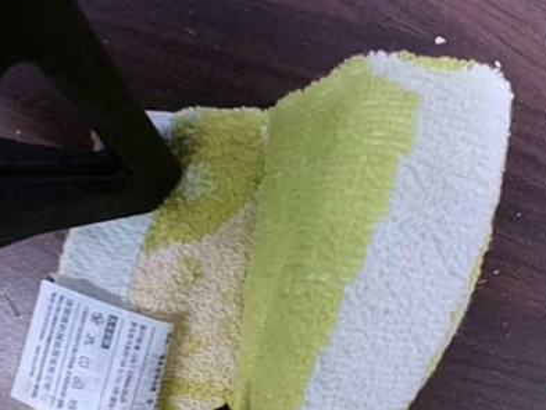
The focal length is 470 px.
Let me know the depth of point (409,281). Maybe 71 mm.
does the camera sit more than 100 mm from point (132,111) no
Point (17,406) — depth? Roughly 121 mm from the viewpoint.
